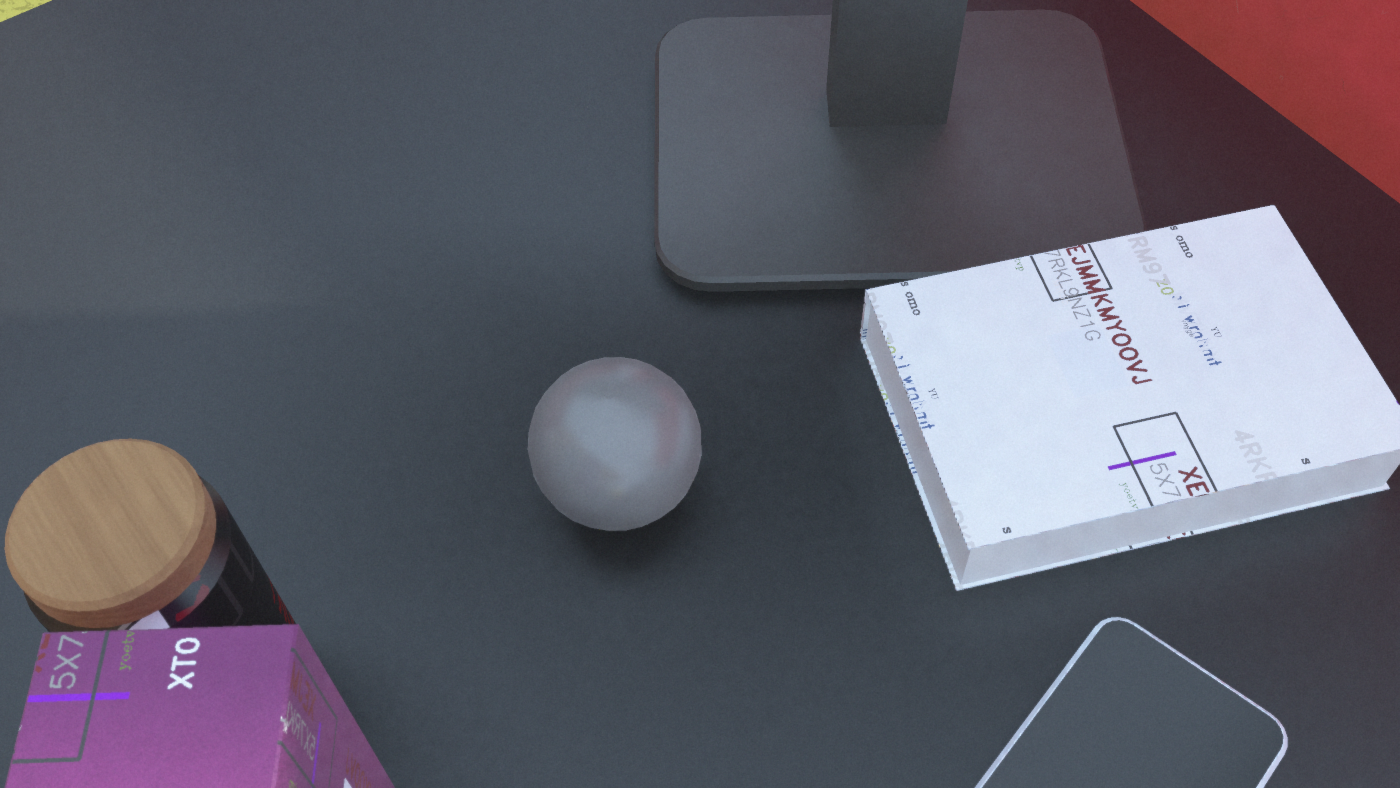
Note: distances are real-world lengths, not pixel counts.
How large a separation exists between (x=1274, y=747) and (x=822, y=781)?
0.523ft

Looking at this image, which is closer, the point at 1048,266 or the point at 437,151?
the point at 1048,266

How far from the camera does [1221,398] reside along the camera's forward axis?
55.6 cm

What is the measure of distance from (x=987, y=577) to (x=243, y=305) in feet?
1.122

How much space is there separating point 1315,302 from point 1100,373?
3.86 inches

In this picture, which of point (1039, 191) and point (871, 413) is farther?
point (1039, 191)

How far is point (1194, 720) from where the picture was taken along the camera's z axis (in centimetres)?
51.1

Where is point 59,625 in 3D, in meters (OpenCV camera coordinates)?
(-0.184, 0.067, 0.412)

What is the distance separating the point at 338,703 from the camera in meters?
0.397

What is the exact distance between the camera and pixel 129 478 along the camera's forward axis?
41.9 cm

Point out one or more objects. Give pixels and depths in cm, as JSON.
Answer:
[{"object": "ball", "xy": [614, 444], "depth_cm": 51.7}]

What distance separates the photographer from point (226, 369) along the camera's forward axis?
24.22 inches

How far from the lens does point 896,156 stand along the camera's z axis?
663 mm

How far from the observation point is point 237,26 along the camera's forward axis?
0.736 meters

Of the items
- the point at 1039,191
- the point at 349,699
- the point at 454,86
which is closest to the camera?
the point at 349,699

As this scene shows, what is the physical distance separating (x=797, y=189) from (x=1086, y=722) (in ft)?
0.888

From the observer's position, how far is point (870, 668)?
0.533 m

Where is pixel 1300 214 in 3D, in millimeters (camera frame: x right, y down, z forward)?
(274, -82, 652)
